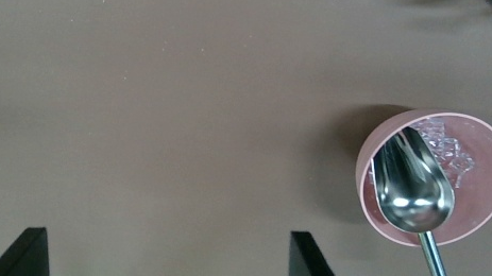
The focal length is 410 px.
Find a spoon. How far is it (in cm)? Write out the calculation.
Pixel: (414, 194)
Edges: (400, 228), (453, 196)
Span in pixels = √((453 − 400)² + (228 − 196)²) = 62 px
True span ≈ 8.2 cm
Distance from the camera = focal length × true span ÷ span in pixels = 410 × 8.2 ÷ 62 = 54.2 cm
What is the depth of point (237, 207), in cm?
65.6
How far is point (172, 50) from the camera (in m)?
0.583
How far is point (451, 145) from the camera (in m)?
0.590
